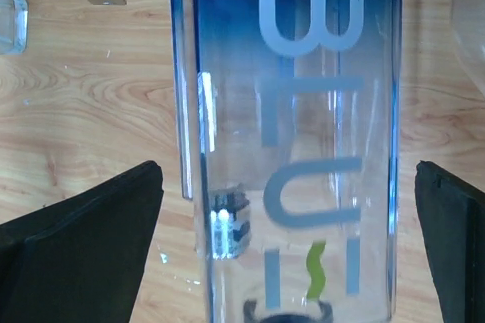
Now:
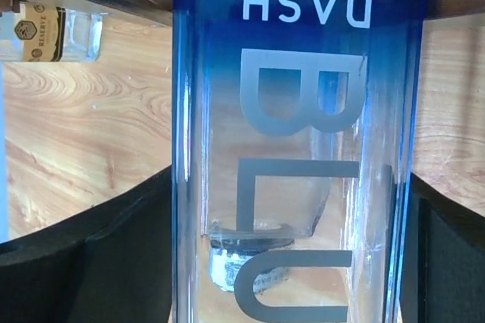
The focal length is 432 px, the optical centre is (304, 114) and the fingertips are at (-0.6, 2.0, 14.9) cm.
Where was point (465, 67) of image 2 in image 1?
[409, 23]
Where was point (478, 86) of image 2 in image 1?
[421, 39]
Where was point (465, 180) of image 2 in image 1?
[415, 125]
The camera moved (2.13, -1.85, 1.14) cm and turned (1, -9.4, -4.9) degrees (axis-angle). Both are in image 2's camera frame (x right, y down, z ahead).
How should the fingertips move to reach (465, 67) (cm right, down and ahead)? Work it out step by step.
Same point in image 1: (409, 23)
Lens distortion: small
Corrected for the turn = (409, 23) rotated by (-1, 9.4, 4.9) degrees = (495, 39)
Disparity in x = 495 - 465 = 30 px
Pixels from centre = 495 - 304 = 191 px
Depth = (focal length * move right - pixels from centre * move ahead) / disparity = (432 * 2.13 - 191 * 1.14) / 30 = (920.16 - 217.74) / 30 = 702.42 / 30 = 23.4 cm
Right of the camera = (x - centre x) * depth / focal length = (465 - 304) * 23.4 / 432 = 8.7 cm
Down from the camera = (y - centre y) * depth / focal length = (67 - 114) * 23.4 / 432 = -2.5 cm
From the fingertips = (right, down, depth) - fingertips = (8.7, -2.5, 23.4) - (-0.6, 2.0, 14.9) = (9.3, -4.5, 8.5) cm
Between the fingers? no
